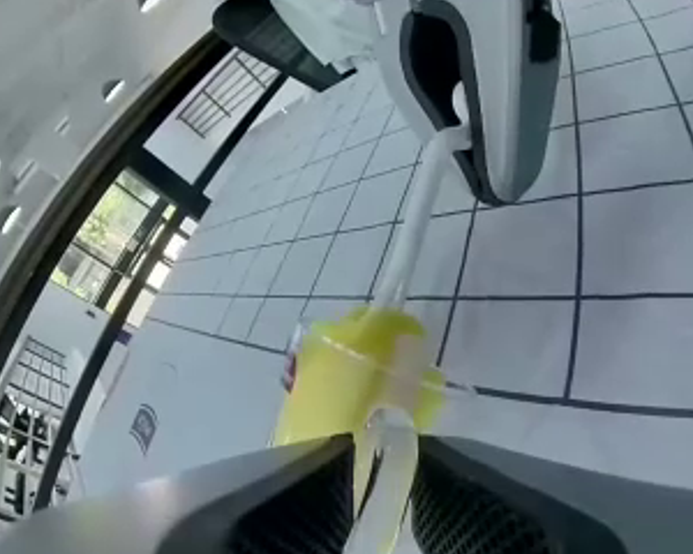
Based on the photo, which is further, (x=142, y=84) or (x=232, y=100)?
(x=232, y=100)

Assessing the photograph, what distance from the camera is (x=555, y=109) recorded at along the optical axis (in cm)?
21.6

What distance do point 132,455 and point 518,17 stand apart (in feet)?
1.70

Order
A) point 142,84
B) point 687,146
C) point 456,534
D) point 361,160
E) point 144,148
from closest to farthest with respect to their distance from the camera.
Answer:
point 456,534 < point 687,146 < point 361,160 < point 144,148 < point 142,84

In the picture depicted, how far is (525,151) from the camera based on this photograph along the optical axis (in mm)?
121

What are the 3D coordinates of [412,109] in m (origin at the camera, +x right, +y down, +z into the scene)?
(0.031, -0.082, 0.157)

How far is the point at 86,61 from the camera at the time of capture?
3.81 meters

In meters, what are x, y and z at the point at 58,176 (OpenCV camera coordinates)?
(-4.184, -1.415, 4.217)

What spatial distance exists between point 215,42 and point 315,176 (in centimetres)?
66.3

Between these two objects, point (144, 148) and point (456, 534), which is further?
point (144, 148)

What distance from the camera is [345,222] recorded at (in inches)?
12.47

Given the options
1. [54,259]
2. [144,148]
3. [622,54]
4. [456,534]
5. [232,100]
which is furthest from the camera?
[232,100]

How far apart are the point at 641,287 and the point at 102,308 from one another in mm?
6875

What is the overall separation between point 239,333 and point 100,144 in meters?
0.62

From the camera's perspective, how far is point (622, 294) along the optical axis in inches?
5.17

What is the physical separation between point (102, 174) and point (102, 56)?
208.86 inches

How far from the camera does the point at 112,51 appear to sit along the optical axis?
13.091 ft

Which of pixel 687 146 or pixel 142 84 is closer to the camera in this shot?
pixel 687 146

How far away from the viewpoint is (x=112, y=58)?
4.04 m

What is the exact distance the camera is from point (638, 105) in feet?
0.55

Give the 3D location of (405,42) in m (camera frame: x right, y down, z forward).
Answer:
(0.025, -0.105, 0.136)

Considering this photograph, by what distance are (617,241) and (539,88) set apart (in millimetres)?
91

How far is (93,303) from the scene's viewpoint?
5.32 m
